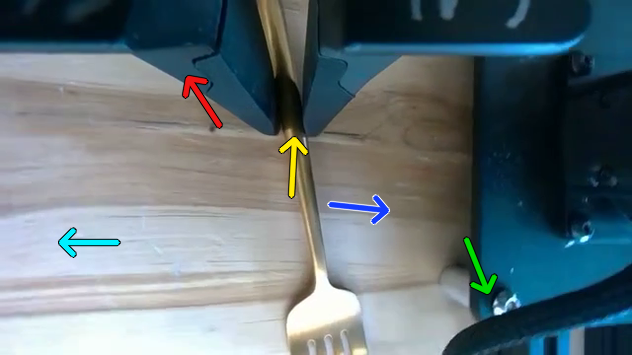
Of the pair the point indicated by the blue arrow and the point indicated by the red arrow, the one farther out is the point indicated by the blue arrow.
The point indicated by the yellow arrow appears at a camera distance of 0.107 m.
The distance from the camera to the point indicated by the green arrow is 0.101 m.
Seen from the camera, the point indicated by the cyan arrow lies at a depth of 0.095 m.
